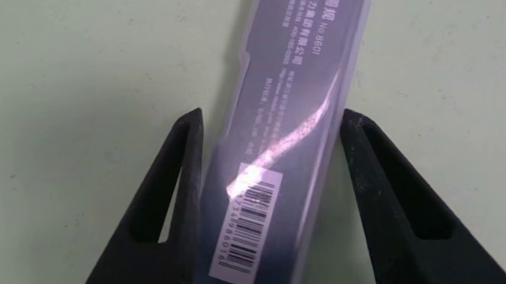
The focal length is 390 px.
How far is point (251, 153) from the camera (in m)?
0.126
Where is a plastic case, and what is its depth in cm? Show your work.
Location: (268, 165)
Edge pixels: (230, 111), (335, 137)
Size in the image = sqrt((335 - 230)**2 + (137 - 111)**2) = 108 px
Physical size ~ 3.5 cm
Depth = focal length * physical size / size in the image = 390 * 3.5 / 108 = 12.6 cm
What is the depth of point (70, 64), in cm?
14.2
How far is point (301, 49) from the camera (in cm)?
12.0
